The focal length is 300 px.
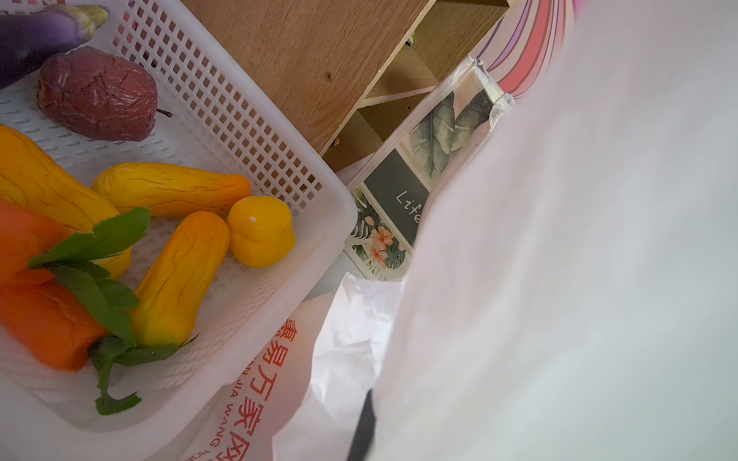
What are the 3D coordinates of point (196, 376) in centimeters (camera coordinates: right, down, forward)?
(-9.2, 7.4, 16.5)

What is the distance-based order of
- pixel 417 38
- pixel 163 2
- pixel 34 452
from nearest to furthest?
pixel 34 452 < pixel 163 2 < pixel 417 38

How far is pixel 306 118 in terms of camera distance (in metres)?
0.321

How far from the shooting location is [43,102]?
256 millimetres

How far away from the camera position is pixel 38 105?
0.857ft

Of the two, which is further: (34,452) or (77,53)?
(77,53)

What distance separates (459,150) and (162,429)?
30.8cm

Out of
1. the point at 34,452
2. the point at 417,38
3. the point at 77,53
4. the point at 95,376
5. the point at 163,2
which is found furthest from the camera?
the point at 417,38

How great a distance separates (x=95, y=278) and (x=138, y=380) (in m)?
0.071

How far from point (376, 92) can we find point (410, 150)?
0.069 m

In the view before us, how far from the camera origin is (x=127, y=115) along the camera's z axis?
273mm

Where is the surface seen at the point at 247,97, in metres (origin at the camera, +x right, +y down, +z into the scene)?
(-0.122, -0.125, 0.314)

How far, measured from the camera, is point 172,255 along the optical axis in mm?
240

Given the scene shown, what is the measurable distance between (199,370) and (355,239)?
27.5cm

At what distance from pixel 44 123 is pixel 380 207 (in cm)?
31.7

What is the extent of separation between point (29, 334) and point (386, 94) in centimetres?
34.0

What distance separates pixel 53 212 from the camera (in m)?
0.208

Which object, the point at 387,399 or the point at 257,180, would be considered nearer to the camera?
the point at 387,399

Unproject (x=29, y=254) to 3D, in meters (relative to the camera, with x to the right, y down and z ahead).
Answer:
(-0.187, 0.013, 0.175)

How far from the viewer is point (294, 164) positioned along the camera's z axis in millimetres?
325

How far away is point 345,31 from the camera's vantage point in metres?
0.270

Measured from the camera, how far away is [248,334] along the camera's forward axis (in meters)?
0.191

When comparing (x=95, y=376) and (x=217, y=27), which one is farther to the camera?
(x=217, y=27)
